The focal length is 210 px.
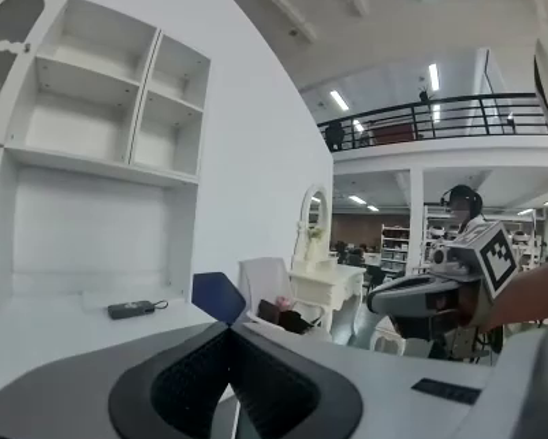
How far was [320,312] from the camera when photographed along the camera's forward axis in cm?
150.6

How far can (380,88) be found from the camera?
483.8 cm

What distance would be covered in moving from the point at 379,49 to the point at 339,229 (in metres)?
5.643

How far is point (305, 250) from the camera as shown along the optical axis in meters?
1.971

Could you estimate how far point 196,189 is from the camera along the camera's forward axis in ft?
2.673

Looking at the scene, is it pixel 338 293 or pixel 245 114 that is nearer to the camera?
pixel 245 114

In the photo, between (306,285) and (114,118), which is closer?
(114,118)

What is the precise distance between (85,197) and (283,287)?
1441 mm

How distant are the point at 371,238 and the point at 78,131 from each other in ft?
25.758

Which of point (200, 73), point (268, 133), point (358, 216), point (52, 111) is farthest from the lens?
point (358, 216)

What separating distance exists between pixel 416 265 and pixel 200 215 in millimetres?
3801

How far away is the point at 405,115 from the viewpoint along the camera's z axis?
151.70 inches

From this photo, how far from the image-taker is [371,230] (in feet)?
23.517

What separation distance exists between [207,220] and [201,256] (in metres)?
0.208

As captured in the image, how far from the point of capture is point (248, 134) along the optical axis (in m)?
1.379

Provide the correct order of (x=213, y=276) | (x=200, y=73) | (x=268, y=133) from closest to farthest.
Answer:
1. (x=200, y=73)
2. (x=213, y=276)
3. (x=268, y=133)

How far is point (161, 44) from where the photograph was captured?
0.669 meters

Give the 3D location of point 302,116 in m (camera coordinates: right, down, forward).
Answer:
(0.326, -1.060, 2.048)

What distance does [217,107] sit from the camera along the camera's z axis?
1154 millimetres

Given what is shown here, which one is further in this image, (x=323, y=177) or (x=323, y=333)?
(x=323, y=177)

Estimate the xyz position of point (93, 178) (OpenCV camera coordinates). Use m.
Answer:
(-0.750, -0.180, 0.650)

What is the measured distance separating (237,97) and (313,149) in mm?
1159

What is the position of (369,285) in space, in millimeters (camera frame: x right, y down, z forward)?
(2137, 1420, 4403)
